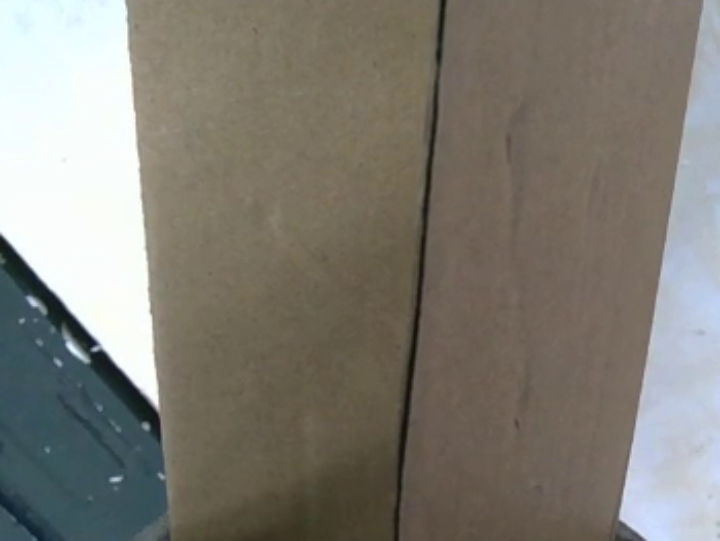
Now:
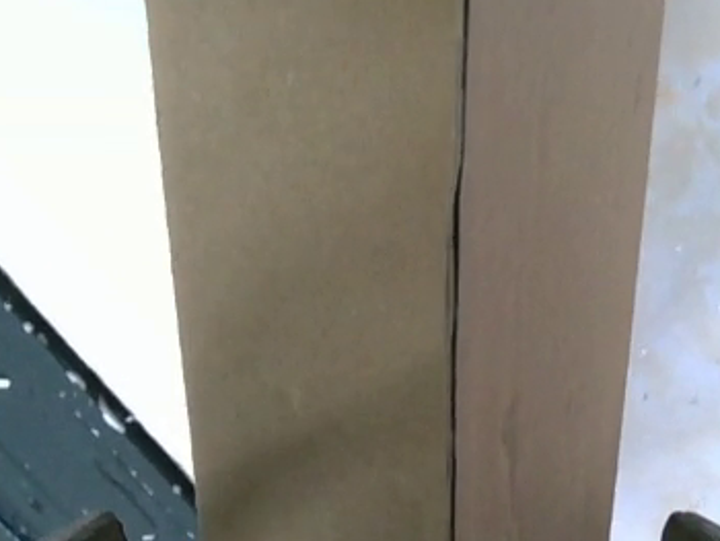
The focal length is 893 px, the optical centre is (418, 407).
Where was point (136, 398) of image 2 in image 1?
[102, 325]
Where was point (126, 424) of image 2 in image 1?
[91, 354]
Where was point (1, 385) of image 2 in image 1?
out of view
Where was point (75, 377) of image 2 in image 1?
[35, 301]
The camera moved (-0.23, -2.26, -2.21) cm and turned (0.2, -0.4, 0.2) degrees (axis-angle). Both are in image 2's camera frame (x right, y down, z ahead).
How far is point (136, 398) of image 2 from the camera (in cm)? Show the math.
Match in image 1: (102, 325)
Lens distortion: small
Corrected for the turn = (102, 325) rotated by (-0.2, 0.4, -0.2) degrees = (109, 329)
Disparity in y = 329 - 398 = -69 px
Pixels from centre = 329 - 407 = -78 px
Depth = (focal length · move down - pixels from centre · move ahead) / disparity = (893 · (-2.26) - (-78) · (-2.21)) / (-69) = (-2018.18 - 172.38) / (-69) = -2190.56 / (-69) = 31.7 cm
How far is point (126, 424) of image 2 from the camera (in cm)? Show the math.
Match in image 1: (91, 354)
Lens distortion: small
Corrected for the turn = (91, 354) rotated by (-0.2, 0.4, -0.2) degrees = (98, 358)
Disparity in y = 358 - 424 = -66 px
Pixels from centre = 358 - 407 = -49 px
Depth = (focal length · move down - pixels from centre · move ahead) / disparity = (893 · (-2.26) - (-49) · (-2.21)) / (-66) = (-2018.18 - 108.29) / (-66) = -2126.47 / (-66) = 32.2 cm
